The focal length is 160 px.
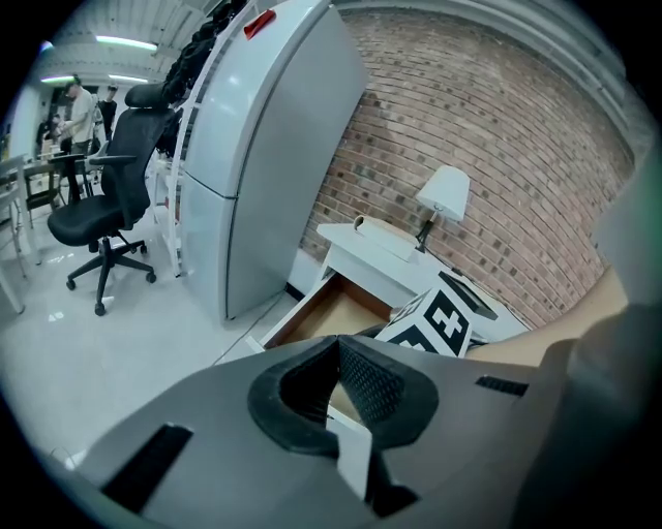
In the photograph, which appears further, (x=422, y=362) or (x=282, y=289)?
(x=282, y=289)

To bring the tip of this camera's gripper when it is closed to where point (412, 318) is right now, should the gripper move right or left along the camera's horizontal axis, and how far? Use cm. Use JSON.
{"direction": "right", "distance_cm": 6.1}

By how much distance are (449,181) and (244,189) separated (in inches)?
29.82

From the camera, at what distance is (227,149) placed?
362 mm

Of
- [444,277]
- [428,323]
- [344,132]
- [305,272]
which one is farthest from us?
[305,272]

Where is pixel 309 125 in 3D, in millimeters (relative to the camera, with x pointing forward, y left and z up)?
(511, 100, 561)

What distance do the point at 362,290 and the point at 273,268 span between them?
2.056 feet

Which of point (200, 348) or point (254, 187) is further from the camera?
point (200, 348)

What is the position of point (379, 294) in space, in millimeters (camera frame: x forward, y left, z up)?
(333, -99, -72)

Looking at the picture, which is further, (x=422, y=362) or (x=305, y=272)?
(x=305, y=272)

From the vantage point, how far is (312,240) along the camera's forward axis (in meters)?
1.031

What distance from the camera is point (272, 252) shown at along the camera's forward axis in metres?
0.806

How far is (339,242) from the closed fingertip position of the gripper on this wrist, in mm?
205

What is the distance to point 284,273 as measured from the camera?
1.043m

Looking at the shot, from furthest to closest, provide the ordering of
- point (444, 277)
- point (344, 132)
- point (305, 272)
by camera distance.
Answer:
point (305, 272) → point (344, 132) → point (444, 277)

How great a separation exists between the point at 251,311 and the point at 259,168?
80.6cm

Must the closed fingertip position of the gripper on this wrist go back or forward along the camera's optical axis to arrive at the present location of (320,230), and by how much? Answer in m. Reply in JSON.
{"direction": "forward", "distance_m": 0.197}

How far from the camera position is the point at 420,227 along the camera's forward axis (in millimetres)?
739

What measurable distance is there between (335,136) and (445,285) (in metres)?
0.833

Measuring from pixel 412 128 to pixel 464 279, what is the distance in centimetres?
79.9

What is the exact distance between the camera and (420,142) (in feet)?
2.033

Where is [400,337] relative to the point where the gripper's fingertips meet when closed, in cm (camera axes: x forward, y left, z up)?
(1.8, -5.3, -1.5)

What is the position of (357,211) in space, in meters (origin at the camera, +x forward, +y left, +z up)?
(0.859, -0.132, 0.294)

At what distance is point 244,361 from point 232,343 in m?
0.872

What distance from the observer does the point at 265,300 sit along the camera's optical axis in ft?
3.261

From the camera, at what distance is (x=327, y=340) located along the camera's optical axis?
0.097 metres

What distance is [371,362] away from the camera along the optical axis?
72 millimetres
